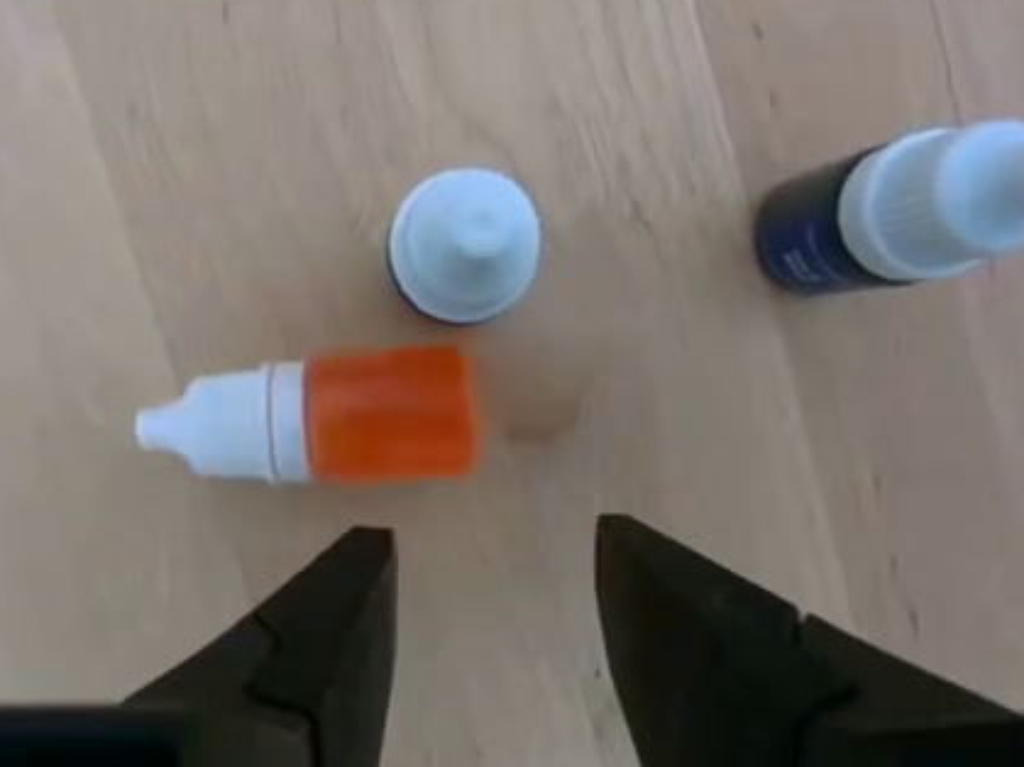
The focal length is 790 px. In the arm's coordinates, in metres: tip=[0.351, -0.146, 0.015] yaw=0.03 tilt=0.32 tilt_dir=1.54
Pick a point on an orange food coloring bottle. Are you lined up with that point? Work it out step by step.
Orange food coloring bottle: pixel (333, 418)
Going straight down, the gripper lands at: (486, 525)
Offset right in the picture ≈ -0.022 m
Offset up in the picture ≈ 0.018 m
Picture right, in the arm's axes = (cos(yaw), sin(yaw)) = (cos(0.03), sin(0.03)) = (1.000, 0.030)
Picture up, in the arm's axes = (-sin(yaw), cos(yaw)) = (-0.030, 1.000)
Move = offset right × picture right + offset up × picture up = -0.022 × (1.000, 0.030) + 0.018 × (-0.030, 1.000) = (-0.023, 0.017) m
Target = tip + move = (0.351, -0.146) + (-0.023, 0.017) = (0.328, -0.129) m
Length of the move = √((-0.023)² + 0.017²) = 0.029 m
Lined up (within 0.02 m)? 0.029 ≥ 0.02, so no
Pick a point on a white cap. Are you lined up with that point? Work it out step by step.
White cap: pixel (465, 240)
Going straight down, the gripper lands at: (486, 525)
Offset right in the picture ≈ -0.007 m
Offset up in the picture ≈ 0.036 m
Picture right, in the arm's axes = (cos(yaw), sin(yaw)) = (cos(0.03), sin(0.03)) = (1.000, 0.030)
Picture up, in the arm's axes = (-sin(yaw), cos(yaw)) = (-0.030, 1.000)
Move = offset right × picture right + offset up × picture up = -0.007 × (1.000, 0.030) + 0.036 × (-0.030, 1.000) = (-0.008, 0.036) m
Target = tip + move = (0.351, -0.146) + (-0.008, 0.036) = (0.343, -0.110) m
Length of the move = √((-0.008)² + 0.036²) = 0.037 m
Lined up (within 0.02 m)? 0.037 ≥ 0.02, so no
